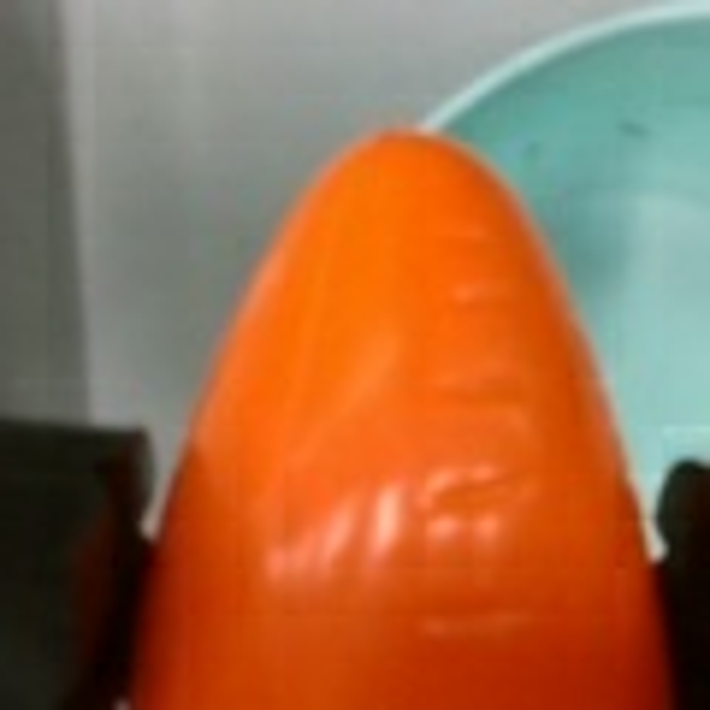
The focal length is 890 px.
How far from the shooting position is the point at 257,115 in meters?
0.165

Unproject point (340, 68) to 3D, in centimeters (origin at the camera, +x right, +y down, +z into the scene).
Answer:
(-0.8, -5.7, 16.3)

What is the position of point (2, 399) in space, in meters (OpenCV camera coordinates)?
(-0.076, 0.003, 0.181)

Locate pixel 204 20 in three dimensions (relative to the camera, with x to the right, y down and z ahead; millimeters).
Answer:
(-32, -64, 160)

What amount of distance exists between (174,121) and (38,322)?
0.048 m

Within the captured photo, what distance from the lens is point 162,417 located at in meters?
0.183

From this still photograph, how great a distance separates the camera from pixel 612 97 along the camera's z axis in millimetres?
153

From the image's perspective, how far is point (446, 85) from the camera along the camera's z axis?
165 mm

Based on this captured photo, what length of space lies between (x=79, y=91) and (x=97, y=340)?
46 millimetres

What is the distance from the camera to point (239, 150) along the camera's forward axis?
0.167m

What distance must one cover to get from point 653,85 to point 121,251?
10.1cm

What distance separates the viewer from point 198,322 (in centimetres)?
17.7

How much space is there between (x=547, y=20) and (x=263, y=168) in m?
0.058

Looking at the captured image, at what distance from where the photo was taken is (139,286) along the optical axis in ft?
0.573

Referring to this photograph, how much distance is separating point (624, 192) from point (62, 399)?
117 mm

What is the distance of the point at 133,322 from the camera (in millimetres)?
177

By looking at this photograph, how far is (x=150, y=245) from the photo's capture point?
0.172 meters

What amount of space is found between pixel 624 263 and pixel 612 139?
2.5 cm
